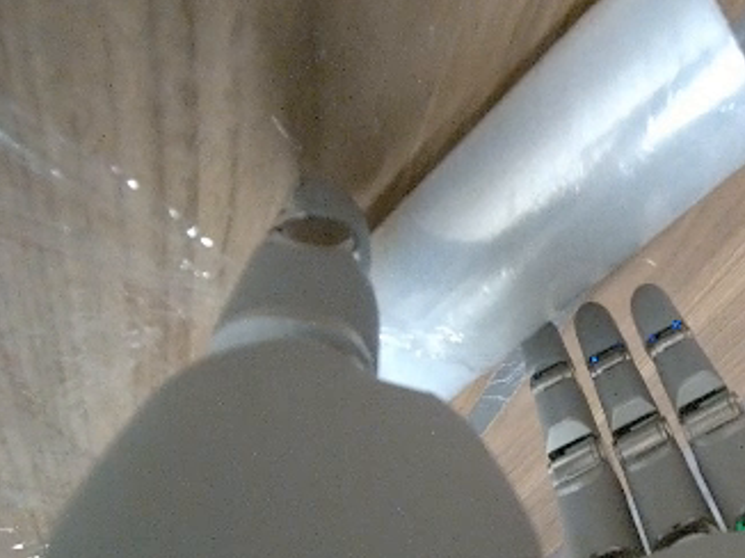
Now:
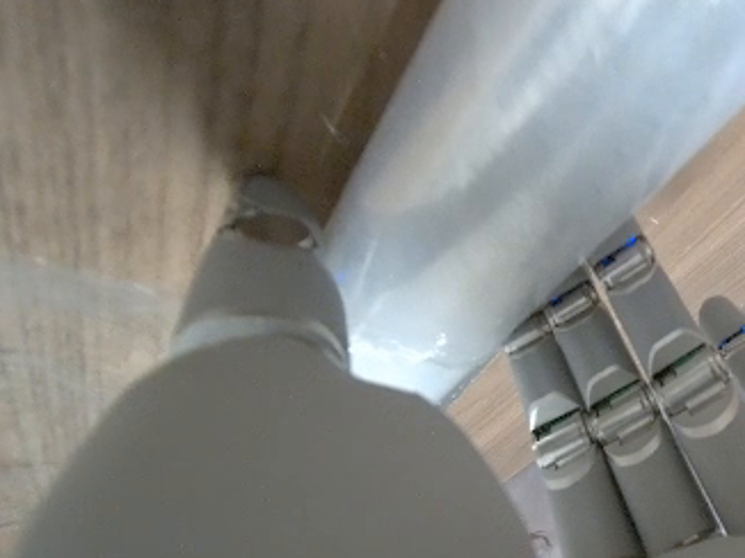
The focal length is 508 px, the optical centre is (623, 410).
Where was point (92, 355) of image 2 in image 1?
[66, 365]
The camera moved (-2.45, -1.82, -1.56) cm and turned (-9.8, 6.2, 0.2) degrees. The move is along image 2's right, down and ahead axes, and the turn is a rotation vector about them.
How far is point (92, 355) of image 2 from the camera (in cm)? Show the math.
Match in image 1: (66, 365)
Lens distortion: small
Without the rotation = (66, 365) rotated by (9.8, -6.2, -0.2) degrees = (-95, 264)
Parallax in x = -95 - 92 = -187 px
Pixels from centre = -95 - 623 = -718 px
Depth = (focal length × move right - pixels from centre × move ahead) / parallax = (508 × (-2.45) - (-718) × (-1.56)) / (-187) = (-1244.6 - 1120.08) / (-187) = -2364.68 / (-187) = 12.6 cm
